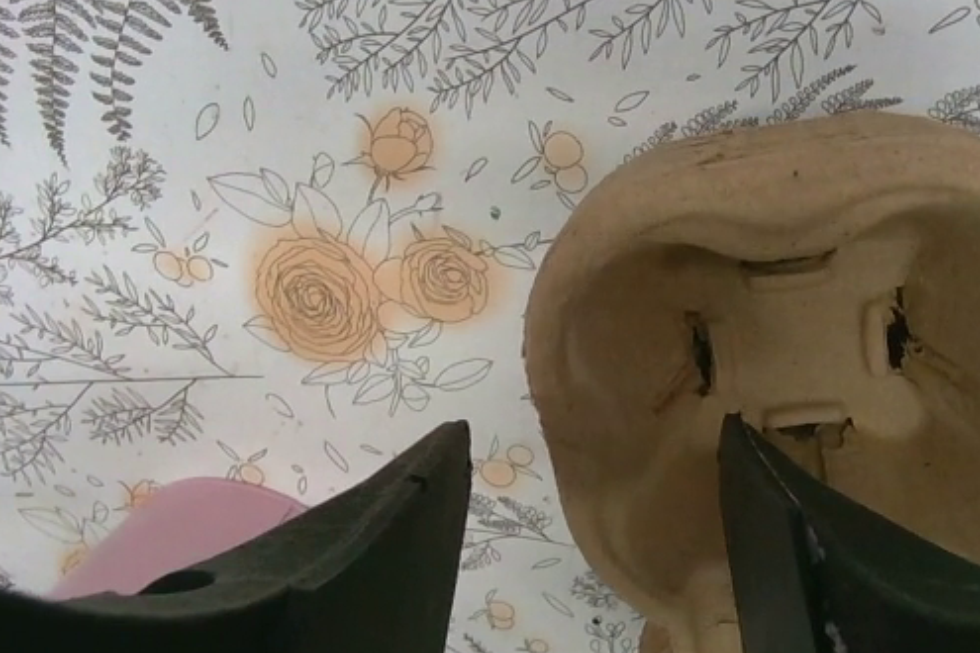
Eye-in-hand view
Give me the fingertip distance to the brown pulp cup carrier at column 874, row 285. Report lengths in centimetres. No need to be exact.
7
